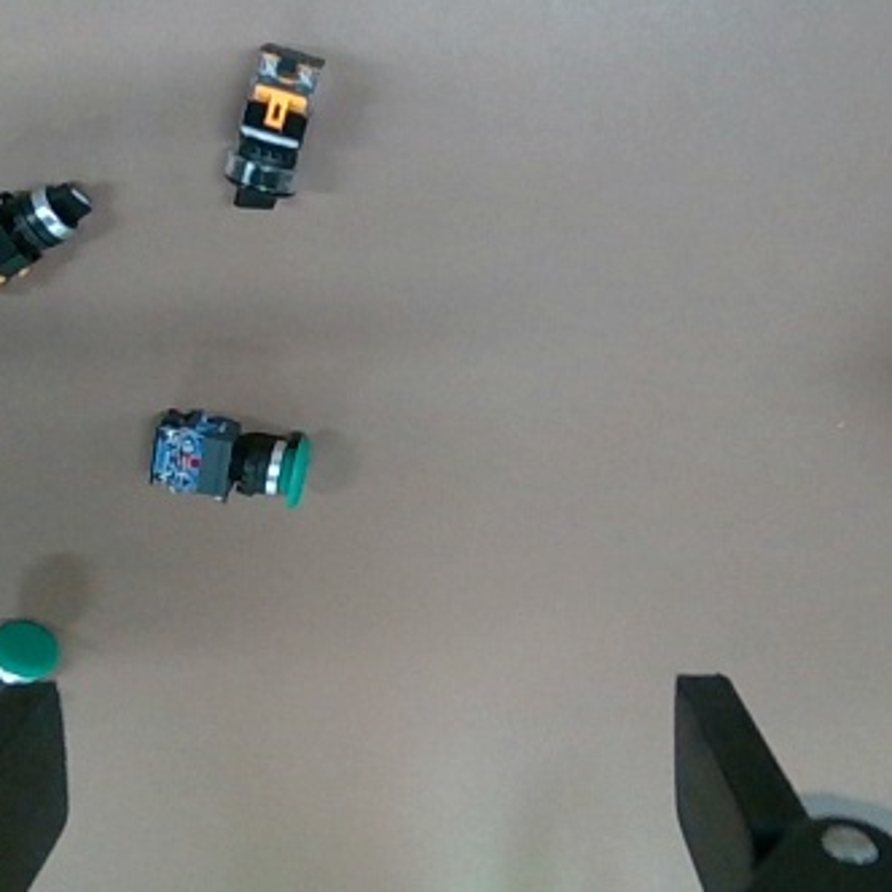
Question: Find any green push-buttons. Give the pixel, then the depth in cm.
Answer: (224, 458), 53.0 centimetres

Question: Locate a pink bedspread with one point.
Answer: No pink bedspread in view, so I can't say.

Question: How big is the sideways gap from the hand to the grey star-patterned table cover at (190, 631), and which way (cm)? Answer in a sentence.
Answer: I'd need a view that shows the grey star-patterned table cover, and this one doesn't.

